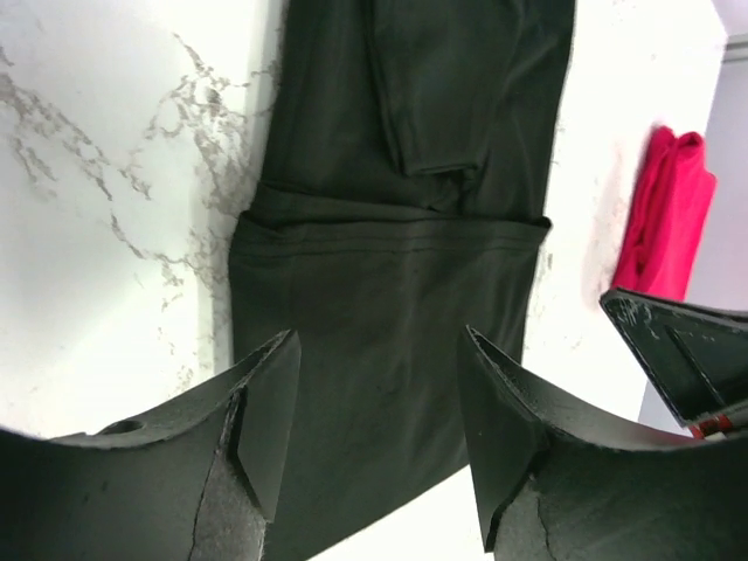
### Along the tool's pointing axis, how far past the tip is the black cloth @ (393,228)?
0.083 metres

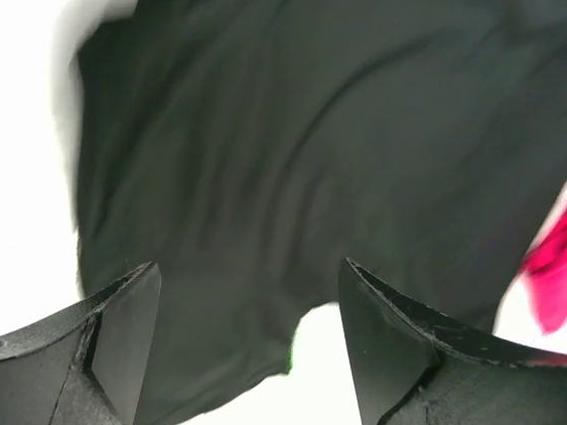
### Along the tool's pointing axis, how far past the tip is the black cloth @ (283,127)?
0.111 metres

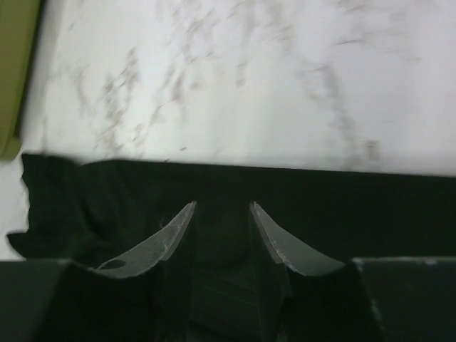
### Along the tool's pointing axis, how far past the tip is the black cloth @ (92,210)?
0.096 metres

